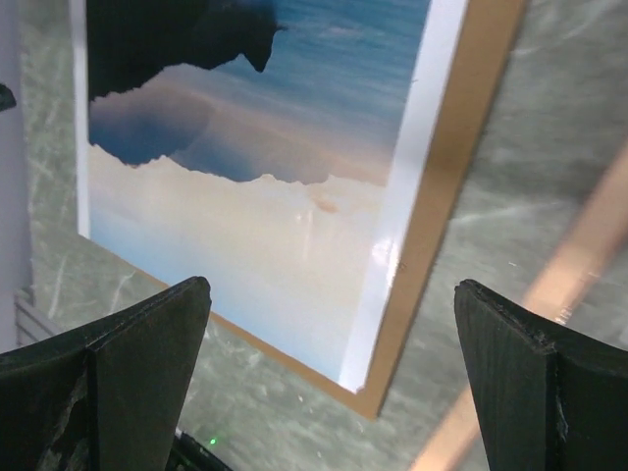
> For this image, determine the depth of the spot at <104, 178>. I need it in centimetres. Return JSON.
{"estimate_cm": 37.1}
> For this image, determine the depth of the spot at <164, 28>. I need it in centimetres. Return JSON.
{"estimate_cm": 28.9}
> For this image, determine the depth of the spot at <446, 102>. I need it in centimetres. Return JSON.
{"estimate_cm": 19.7}
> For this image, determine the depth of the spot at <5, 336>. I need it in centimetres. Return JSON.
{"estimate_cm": 53.4}
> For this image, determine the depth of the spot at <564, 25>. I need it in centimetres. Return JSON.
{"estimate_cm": 16.6}
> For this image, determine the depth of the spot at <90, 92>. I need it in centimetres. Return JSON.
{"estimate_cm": 35.4}
